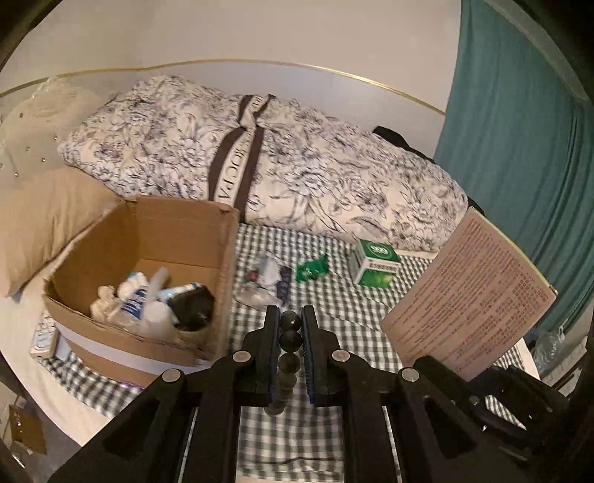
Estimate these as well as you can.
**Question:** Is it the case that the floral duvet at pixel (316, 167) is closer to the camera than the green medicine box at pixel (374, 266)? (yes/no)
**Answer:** no

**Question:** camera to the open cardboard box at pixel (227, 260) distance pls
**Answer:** approximately 26.4 cm

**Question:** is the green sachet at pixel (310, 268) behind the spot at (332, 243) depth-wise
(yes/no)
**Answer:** no

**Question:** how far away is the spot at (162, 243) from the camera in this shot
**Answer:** approximately 40.2 cm

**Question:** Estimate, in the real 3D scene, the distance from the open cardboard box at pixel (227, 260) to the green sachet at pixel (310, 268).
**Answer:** approximately 23.9 cm

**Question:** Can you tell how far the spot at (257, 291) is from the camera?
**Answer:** approximately 36.7 cm

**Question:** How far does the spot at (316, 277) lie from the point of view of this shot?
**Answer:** approximately 48.6 cm

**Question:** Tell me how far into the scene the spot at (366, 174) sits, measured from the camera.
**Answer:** approximately 63.2 cm

